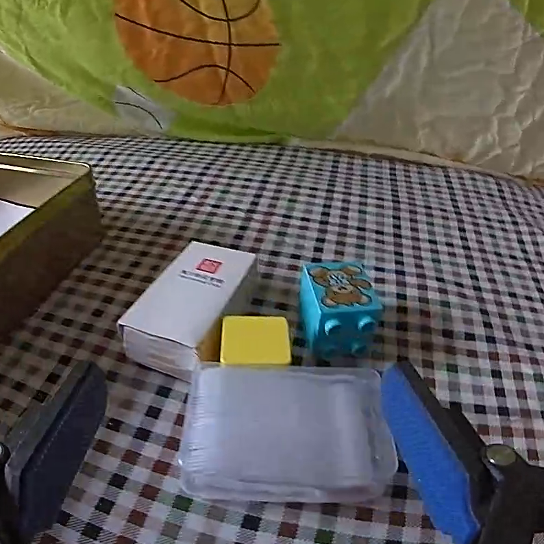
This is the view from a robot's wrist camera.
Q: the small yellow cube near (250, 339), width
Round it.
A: Somewhere near 1 inch.
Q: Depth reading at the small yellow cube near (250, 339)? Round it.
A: It's roughly 7 inches from the lens.
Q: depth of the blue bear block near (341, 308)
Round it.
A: Roughly 7 inches.
